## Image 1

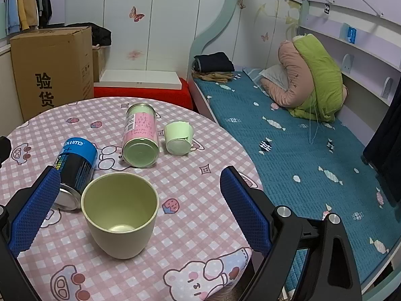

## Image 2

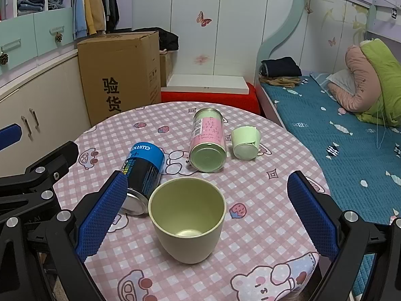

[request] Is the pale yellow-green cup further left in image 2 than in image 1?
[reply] no
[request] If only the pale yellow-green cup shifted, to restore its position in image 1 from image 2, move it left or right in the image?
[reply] left
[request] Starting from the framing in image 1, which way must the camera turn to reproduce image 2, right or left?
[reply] left
